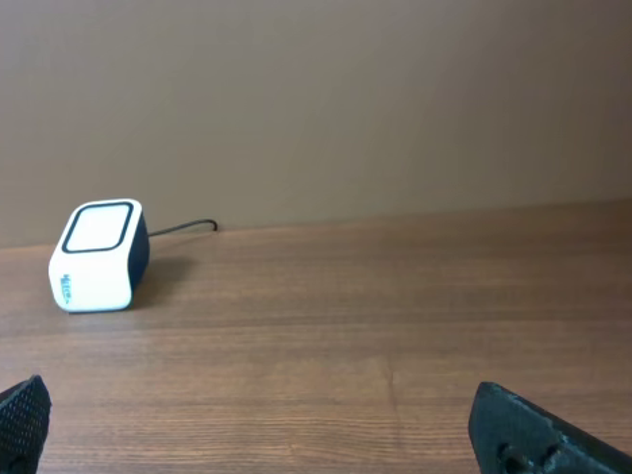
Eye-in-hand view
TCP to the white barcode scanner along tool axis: 34.2 centimeters
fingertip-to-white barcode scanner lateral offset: left 17.3 centimeters
